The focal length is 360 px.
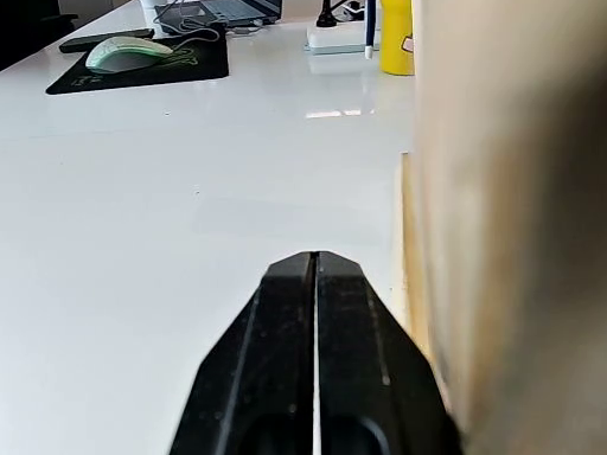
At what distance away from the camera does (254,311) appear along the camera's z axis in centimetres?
6.8

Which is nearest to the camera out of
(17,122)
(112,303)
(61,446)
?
(61,446)

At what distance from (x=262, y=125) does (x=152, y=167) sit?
4.66 inches

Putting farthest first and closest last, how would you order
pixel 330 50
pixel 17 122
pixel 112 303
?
pixel 330 50, pixel 17 122, pixel 112 303

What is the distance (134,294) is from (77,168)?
18.0 cm

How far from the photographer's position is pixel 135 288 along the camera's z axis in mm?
201

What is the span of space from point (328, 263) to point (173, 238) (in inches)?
6.94

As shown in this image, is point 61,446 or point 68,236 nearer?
point 61,446

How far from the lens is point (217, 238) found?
0.756 ft

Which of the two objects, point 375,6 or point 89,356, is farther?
point 375,6

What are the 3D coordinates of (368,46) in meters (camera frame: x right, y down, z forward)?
(0.090, -0.252, 0.508)

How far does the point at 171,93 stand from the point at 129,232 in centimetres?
29.4

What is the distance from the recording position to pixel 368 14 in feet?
1.563

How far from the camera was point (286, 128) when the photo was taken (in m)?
0.359

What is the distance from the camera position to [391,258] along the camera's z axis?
0.204m

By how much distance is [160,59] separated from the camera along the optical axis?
0.576 metres

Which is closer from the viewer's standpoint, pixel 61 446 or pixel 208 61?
pixel 61 446

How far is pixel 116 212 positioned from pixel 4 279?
7.5cm

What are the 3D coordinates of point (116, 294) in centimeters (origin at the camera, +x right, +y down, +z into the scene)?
(-10.2, 3.7, 19.7)

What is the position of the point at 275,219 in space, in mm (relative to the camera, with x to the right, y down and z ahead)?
(-19, -5, 243)

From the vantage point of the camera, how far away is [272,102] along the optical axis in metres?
0.420

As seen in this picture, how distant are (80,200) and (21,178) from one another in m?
0.079

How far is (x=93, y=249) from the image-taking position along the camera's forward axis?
23.0 cm
